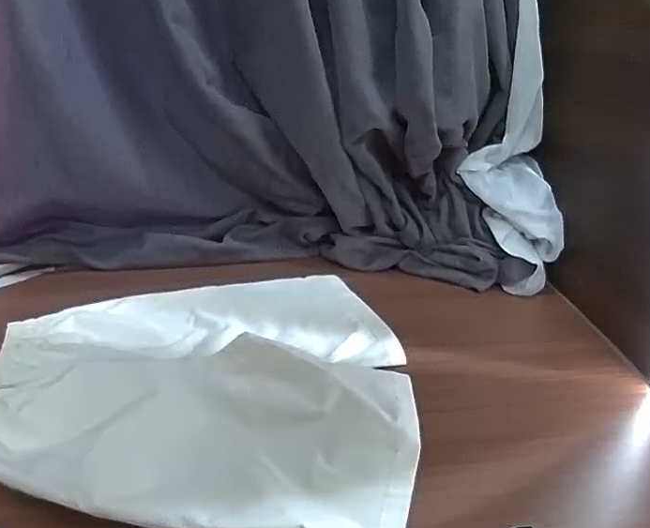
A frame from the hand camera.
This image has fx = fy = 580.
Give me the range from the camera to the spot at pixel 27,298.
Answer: 27.4 in
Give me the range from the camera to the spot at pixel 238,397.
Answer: 18.6 in
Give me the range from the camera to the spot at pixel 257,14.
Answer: 25.4 in
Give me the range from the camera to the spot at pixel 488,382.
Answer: 20.4 in
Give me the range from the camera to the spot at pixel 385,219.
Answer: 29.2 in
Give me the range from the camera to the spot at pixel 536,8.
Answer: 25.5 in
